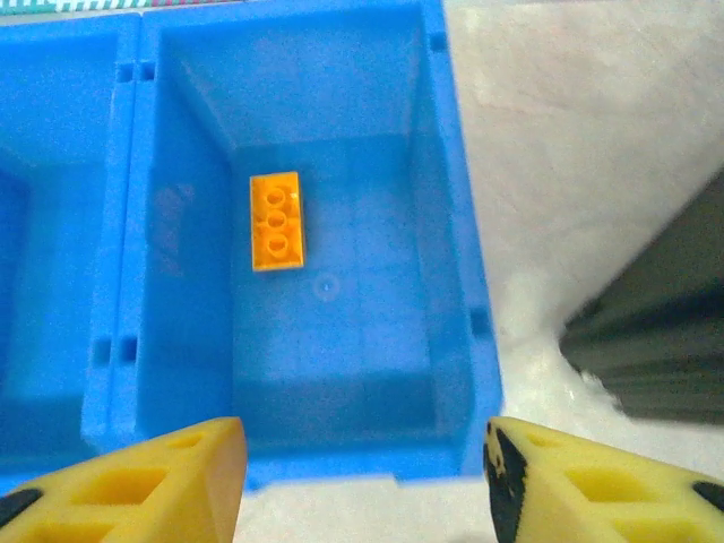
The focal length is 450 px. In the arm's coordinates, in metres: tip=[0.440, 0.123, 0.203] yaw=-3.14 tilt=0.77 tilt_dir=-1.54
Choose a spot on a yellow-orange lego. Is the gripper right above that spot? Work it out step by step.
Yellow-orange lego: pixel (277, 232)
Spot straight below the gripper: (371, 423)
Offset right in the image ~ -0.057 m
Offset up in the image ~ 0.116 m
Image right, in the arm's axes = (cos(yaw), sin(yaw)) = (cos(-3.14), sin(-3.14)) = (-1.000, -0.002)
Image up, in the arm's axes = (-sin(yaw), cos(yaw)) = (0.002, -1.000)
Move = offset right * image right + offset up * image up = -0.057 * (-1.000, -0.002) + 0.116 * (0.002, -1.000) = (0.057, -0.116) m
Target = tip + move = (0.440, 0.123) + (0.057, -0.116) = (0.497, 0.007) m
Distance to move = sqrt(0.057**2 + (-0.116)**2) = 0.129 m
Lined up (within 0.02 m)? 0.129 >= 0.02, so no
